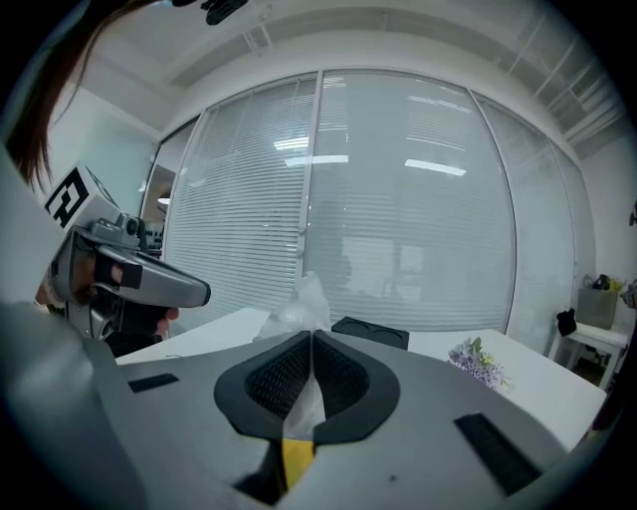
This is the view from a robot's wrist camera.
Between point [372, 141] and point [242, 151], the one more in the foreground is point [372, 141].
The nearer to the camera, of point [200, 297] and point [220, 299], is point [200, 297].
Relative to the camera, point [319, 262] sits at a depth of 0.600 m.
